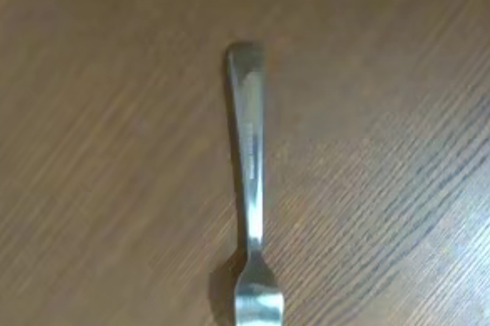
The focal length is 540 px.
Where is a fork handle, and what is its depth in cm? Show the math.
Pixel: (245, 56)
Edge pixels: (245, 42), (245, 241)
Size in pixels = 241 - 42 = 199 px
Actual size ≈ 11.2 cm
Distance = focal length · actual size / size in pixels = 540 · 11.2 / 199 = 30.4 cm
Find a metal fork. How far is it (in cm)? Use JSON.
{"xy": [256, 296], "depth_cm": 30.3}
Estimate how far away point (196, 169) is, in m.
0.308
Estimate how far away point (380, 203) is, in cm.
30.7
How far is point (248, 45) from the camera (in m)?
0.304
